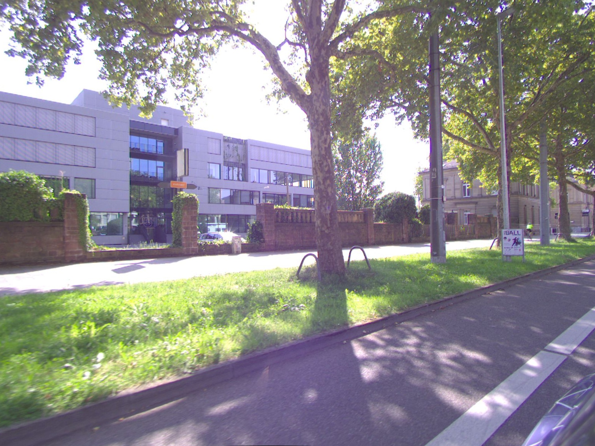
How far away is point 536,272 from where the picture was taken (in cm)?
1072

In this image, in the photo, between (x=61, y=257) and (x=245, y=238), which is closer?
(x=61, y=257)

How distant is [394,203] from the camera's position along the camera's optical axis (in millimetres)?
28833

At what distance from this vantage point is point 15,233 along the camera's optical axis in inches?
464

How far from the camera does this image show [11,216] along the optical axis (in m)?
11.8

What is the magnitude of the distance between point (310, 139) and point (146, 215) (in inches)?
1909

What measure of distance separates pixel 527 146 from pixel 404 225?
10.2 metres

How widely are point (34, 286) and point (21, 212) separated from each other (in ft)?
18.3

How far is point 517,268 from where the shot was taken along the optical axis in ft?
34.5

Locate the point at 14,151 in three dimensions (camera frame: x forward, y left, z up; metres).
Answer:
(38.63, 31.32, 7.64)

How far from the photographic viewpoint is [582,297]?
25.0ft

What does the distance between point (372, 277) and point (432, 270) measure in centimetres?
198

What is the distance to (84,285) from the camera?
822cm

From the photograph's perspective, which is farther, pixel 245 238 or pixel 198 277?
pixel 245 238

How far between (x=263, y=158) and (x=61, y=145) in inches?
1223

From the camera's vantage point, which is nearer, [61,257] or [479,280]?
[479,280]

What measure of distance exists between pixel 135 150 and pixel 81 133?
24.0 ft

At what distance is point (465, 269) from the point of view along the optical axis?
408 inches

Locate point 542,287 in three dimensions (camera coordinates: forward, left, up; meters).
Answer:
(8.57, -5.37, -1.36)

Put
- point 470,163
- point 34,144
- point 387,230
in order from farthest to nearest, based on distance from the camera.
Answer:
1. point 34,144
2. point 470,163
3. point 387,230

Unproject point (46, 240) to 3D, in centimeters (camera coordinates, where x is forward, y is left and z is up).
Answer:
(1245, 887, -59)

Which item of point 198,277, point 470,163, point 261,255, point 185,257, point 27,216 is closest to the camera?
point 198,277

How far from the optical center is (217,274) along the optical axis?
965cm
